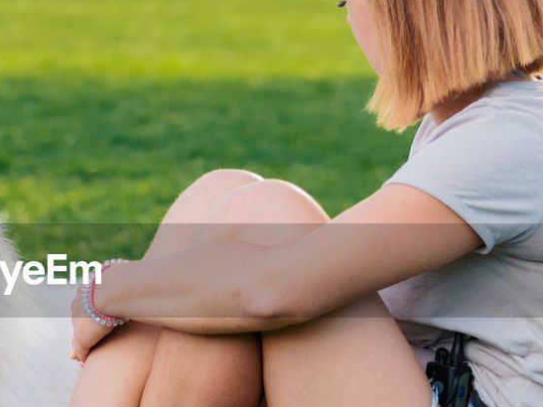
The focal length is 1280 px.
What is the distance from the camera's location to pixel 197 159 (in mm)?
8482

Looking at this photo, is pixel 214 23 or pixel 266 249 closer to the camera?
pixel 266 249

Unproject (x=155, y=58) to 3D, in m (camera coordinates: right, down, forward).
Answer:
(-1.12, -1.40, 12.38)

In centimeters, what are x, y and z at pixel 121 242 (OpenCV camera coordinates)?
(-75, 19, 636)

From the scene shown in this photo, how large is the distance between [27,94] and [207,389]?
8005mm

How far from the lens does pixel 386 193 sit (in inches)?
99.1

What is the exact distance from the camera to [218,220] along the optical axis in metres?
2.83

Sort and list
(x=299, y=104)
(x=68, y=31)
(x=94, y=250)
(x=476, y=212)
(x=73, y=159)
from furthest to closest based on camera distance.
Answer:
(x=68, y=31), (x=299, y=104), (x=73, y=159), (x=94, y=250), (x=476, y=212)

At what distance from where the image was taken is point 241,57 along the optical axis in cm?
1278

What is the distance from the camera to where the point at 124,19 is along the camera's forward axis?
1476cm

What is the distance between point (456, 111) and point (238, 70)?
928 cm

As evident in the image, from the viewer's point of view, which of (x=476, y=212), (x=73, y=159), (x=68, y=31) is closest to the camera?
(x=476, y=212)

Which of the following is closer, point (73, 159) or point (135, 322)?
point (135, 322)

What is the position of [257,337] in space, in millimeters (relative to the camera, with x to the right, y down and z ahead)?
(-29, 277, 2665)

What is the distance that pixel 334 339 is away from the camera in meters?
2.59

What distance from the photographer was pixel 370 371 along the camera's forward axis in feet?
8.53

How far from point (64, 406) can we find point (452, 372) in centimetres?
163

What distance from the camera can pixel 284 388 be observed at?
2626 mm

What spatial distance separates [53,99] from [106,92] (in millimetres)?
573

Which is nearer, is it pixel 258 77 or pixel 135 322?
pixel 135 322

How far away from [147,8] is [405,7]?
522 inches

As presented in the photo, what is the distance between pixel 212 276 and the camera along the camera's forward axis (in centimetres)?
259

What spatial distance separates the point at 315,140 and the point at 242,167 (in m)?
0.90
